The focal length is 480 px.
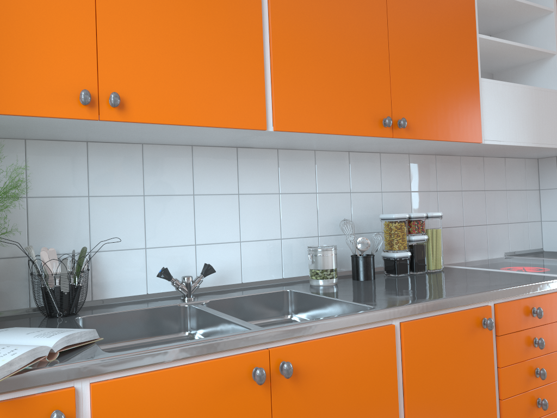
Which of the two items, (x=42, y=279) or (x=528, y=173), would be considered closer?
(x=42, y=279)

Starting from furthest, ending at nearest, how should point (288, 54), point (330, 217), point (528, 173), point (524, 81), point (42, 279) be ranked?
point (528, 173), point (524, 81), point (330, 217), point (288, 54), point (42, 279)

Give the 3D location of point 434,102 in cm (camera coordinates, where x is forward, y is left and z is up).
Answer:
(194, -69, 41)

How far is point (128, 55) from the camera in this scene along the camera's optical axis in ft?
4.39

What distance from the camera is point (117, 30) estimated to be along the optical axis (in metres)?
1.33

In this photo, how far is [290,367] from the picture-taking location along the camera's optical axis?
1.16 m

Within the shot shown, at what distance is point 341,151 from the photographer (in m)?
2.15

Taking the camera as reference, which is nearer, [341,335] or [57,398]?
[57,398]

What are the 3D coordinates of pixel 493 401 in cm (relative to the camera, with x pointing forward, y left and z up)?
(156, -74, -64)

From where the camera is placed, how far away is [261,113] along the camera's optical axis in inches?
60.6

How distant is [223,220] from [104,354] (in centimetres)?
90

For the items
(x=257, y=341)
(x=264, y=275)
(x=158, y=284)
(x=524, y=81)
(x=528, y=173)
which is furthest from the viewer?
(x=528, y=173)

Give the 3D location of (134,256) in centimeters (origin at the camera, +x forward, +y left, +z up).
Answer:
(168, 45, -18)

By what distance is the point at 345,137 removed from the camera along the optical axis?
69.4 inches

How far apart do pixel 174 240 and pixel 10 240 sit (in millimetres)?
528

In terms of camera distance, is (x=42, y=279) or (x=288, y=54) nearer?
(x=42, y=279)

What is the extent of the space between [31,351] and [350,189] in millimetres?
1533

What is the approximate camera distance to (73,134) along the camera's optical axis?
1481 mm

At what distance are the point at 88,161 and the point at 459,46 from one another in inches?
61.4

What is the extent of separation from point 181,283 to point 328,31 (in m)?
1.01

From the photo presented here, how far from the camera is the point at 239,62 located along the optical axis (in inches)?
59.4

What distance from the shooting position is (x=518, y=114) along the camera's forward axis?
223 centimetres

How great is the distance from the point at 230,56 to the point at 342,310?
865 mm
